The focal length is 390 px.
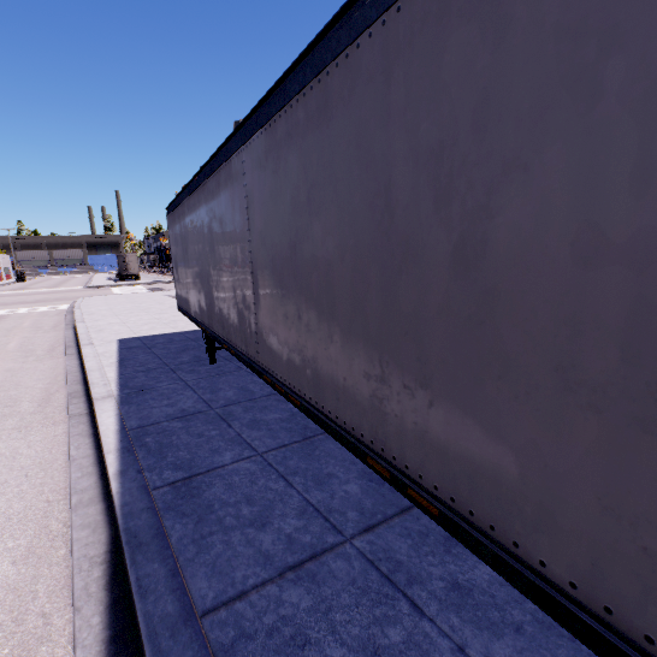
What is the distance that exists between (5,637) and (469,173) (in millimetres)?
4208

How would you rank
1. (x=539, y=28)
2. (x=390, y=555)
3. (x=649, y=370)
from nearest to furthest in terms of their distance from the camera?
(x=649, y=370) < (x=539, y=28) < (x=390, y=555)

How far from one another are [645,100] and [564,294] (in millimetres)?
576

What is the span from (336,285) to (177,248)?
8.10 meters

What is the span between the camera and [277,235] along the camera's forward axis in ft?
12.0

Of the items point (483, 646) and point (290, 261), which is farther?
point (290, 261)

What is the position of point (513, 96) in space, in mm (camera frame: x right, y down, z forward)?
(675, -848, 1469)

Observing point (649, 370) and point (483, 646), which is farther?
point (483, 646)

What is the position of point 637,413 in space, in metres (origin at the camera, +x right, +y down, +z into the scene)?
(0.96, 0.26, 1.22)

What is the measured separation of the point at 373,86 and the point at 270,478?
361 centimetres

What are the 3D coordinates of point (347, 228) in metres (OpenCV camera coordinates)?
(0.12, -0.66, 2.57)

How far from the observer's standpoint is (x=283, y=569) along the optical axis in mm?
2858

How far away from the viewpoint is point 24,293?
38039 millimetres

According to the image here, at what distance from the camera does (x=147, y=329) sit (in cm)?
1337

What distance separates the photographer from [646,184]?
1146 millimetres

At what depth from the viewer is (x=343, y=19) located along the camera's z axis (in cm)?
240

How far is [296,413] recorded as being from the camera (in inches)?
227

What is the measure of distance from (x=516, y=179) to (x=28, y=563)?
467 centimetres

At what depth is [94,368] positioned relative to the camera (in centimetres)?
845

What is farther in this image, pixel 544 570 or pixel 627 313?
pixel 544 570

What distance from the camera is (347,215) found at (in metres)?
2.55

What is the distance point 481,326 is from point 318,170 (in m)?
1.75

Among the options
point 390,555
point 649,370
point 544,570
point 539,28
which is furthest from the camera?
point 390,555
